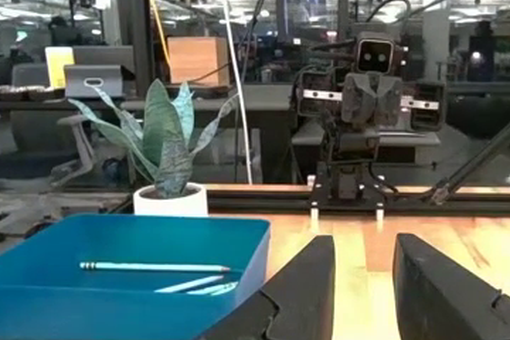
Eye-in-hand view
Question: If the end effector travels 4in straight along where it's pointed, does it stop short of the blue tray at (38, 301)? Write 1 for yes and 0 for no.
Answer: 1

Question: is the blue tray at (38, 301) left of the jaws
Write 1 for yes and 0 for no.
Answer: 1

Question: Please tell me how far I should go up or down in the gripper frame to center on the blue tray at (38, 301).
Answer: 7.1in down

